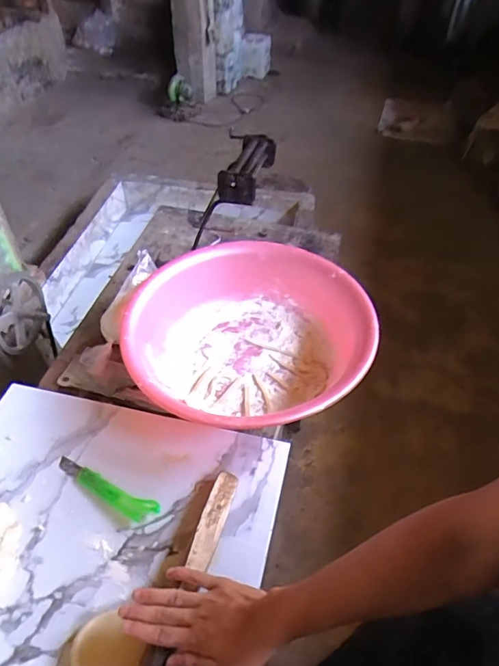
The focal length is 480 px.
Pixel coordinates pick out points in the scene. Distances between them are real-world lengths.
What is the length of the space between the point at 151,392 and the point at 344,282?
16.40 inches

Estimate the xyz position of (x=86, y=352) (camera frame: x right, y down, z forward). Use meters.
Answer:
(-0.302, 0.036, 0.880)

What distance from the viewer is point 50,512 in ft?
2.256

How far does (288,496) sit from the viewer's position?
1587 millimetres

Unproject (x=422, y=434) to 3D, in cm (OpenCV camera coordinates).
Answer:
(66.6, 39.0, 182.8)

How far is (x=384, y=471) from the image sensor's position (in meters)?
1.713

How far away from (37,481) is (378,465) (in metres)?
1.309

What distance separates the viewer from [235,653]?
0.512 meters

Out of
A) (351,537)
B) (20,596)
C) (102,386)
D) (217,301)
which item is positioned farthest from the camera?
(351,537)

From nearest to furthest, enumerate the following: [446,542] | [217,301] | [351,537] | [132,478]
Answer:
[446,542], [132,478], [217,301], [351,537]

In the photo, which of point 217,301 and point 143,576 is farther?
point 217,301

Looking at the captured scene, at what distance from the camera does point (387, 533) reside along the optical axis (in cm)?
44.4

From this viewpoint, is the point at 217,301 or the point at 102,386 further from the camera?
the point at 217,301

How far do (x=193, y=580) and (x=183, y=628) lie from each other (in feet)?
0.176

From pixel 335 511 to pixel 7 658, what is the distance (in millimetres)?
1152

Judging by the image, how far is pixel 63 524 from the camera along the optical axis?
676 millimetres

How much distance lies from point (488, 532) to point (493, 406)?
1715mm

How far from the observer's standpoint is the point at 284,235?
1212mm

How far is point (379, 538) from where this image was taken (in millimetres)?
446

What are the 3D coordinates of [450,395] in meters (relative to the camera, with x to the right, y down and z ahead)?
(0.818, 0.254, 1.930)

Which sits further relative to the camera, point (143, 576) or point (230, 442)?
point (230, 442)

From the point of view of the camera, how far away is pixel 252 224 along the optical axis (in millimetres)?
1213

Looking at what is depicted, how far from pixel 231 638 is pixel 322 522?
3.504ft
